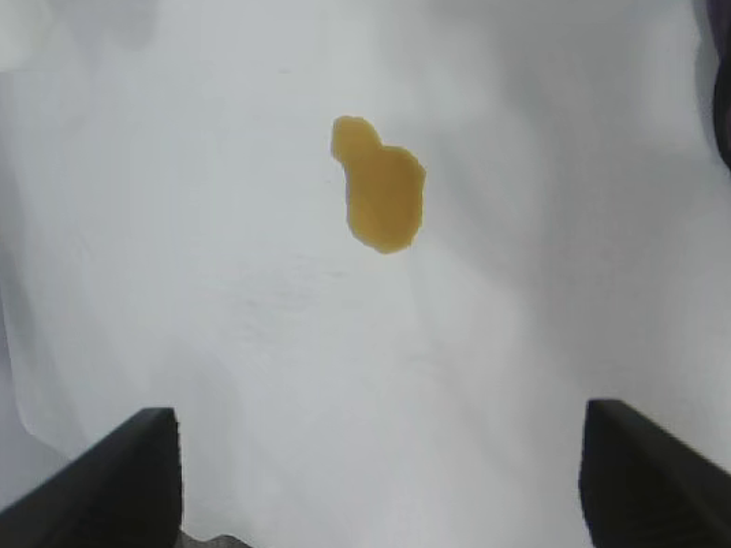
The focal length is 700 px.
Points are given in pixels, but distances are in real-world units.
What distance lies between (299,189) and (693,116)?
0.701ft

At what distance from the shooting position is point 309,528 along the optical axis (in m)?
0.44

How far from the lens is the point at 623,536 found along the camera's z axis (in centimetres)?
10.5

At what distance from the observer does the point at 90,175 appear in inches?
22.02

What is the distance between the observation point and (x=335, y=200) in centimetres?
38.5

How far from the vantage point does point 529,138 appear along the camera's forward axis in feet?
1.00

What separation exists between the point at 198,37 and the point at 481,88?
21.5 centimetres

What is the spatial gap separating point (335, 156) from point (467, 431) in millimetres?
161

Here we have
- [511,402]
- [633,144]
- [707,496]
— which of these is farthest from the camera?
[511,402]

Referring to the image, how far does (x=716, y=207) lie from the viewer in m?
0.26

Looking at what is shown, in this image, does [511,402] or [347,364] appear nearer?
[511,402]

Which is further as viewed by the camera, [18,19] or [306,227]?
[18,19]

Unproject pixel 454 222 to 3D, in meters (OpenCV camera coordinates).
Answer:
(0.043, -0.025, 0.335)

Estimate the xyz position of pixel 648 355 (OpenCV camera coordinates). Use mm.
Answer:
(113, 33, 282)

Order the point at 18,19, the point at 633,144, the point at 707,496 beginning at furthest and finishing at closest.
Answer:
the point at 18,19, the point at 633,144, the point at 707,496

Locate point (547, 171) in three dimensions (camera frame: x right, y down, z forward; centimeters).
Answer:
(7.8, -4.4, 30.0)

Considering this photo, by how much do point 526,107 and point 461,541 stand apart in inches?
8.49

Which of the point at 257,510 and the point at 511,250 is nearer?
the point at 511,250

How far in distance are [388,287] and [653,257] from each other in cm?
13.7

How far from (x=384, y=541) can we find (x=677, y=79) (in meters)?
0.28

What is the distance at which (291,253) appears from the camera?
0.41m

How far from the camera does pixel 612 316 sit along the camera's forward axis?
0.950 feet

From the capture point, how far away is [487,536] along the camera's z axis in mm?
346
